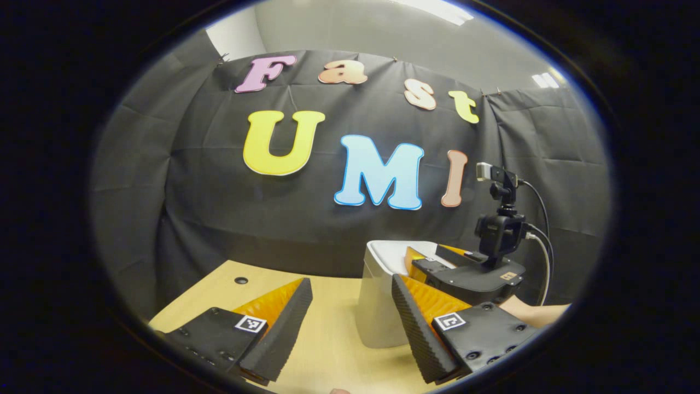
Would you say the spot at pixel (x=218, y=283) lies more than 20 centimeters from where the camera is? yes
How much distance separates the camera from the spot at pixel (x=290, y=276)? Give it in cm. 69.0 centimeters
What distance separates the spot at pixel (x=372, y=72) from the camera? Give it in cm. 70.3 centimeters
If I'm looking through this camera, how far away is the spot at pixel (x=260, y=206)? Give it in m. 0.678 meters
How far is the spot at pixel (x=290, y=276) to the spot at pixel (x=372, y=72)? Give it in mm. 1242 millimeters
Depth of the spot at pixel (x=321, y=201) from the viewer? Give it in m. 0.714 meters
